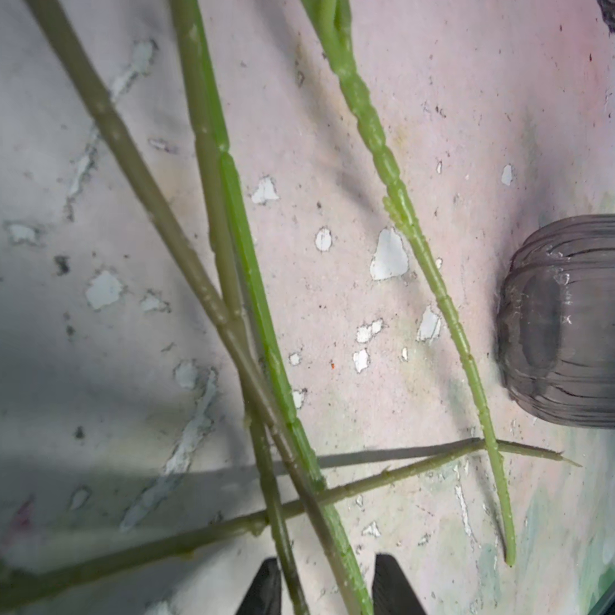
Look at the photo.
The arm brings its fingertips to the stem @ (402, 208) by translating the gripper 3.0cm to the right, 7.1cm up and 8.8cm forward.
